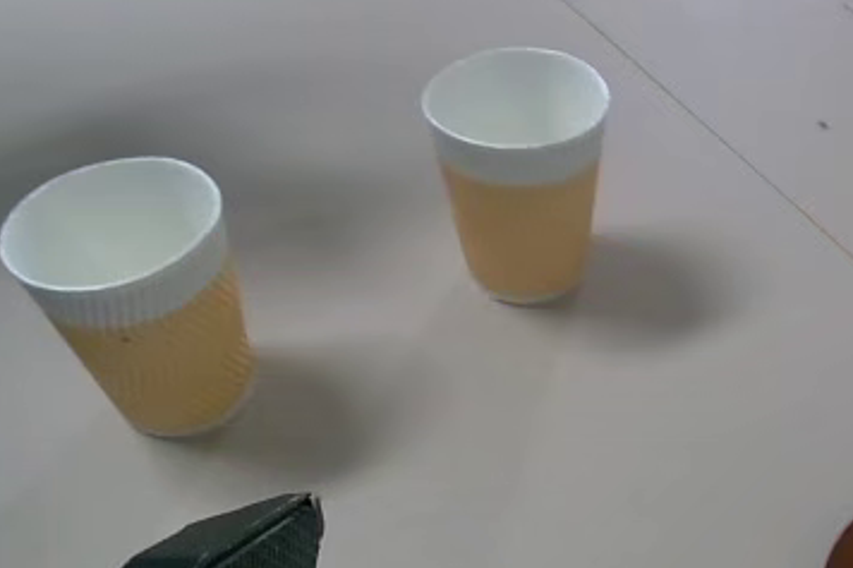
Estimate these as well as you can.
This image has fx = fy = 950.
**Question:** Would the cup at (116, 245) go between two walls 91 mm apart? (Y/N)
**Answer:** Y.

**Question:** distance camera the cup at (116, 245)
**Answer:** ~346 mm.

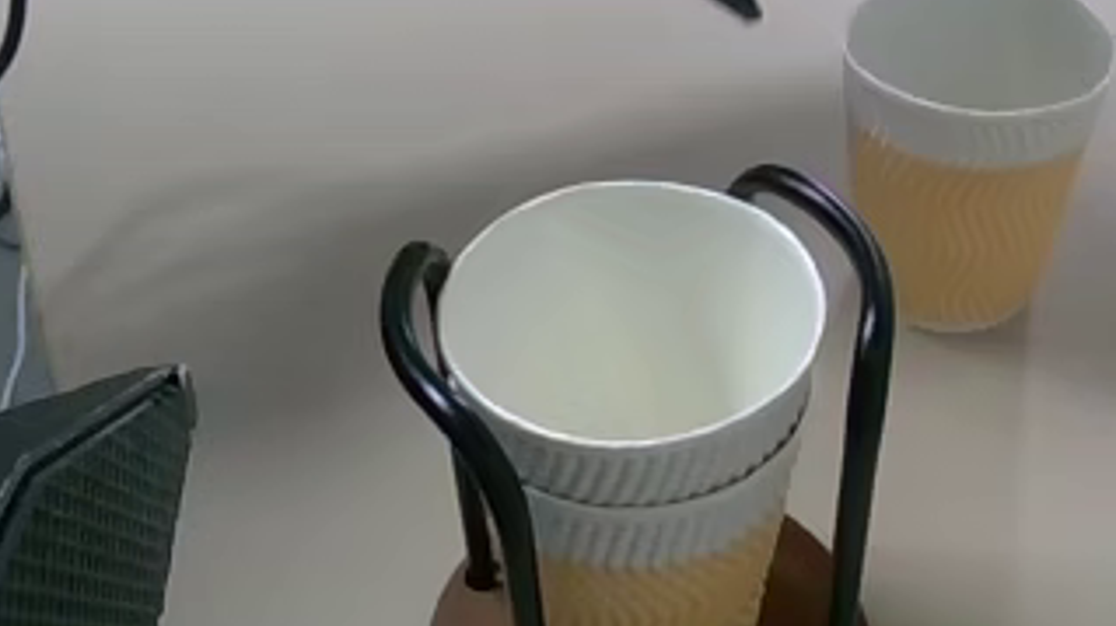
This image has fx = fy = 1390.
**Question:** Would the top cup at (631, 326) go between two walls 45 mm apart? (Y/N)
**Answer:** N.

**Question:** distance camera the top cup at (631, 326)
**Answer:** ~291 mm.

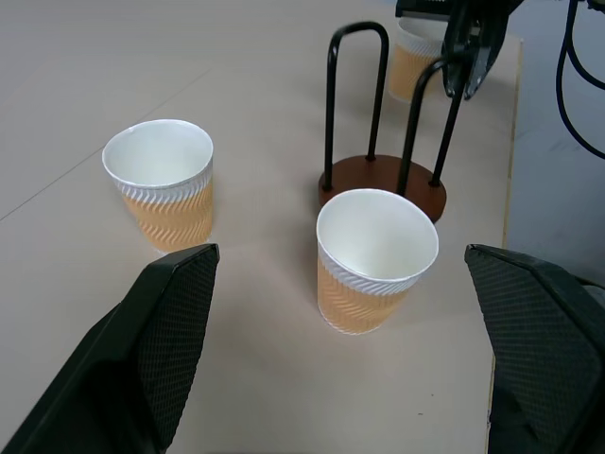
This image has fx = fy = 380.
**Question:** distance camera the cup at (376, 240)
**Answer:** ~255 mm.

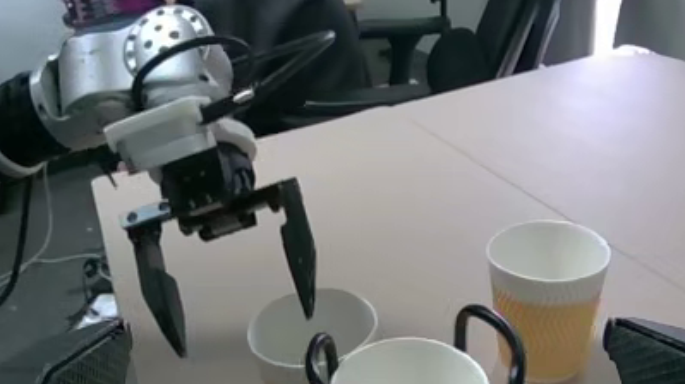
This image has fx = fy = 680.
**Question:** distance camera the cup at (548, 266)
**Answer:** ~433 mm.

